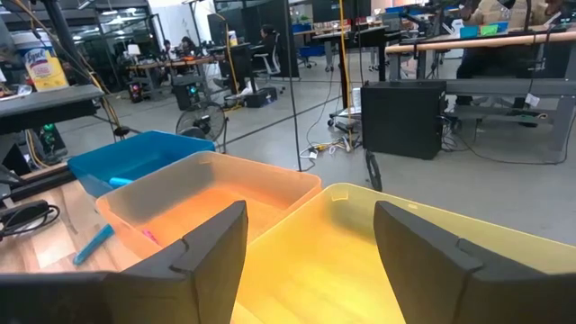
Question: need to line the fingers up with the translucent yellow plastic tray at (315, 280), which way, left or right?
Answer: right

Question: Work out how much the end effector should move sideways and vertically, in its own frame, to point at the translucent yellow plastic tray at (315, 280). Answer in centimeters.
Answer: right 2.0, down 16.0

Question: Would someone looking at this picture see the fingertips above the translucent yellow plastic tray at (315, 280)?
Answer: yes

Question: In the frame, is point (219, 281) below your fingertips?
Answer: yes

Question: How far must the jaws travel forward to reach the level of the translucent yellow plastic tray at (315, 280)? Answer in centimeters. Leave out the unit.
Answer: 14.1

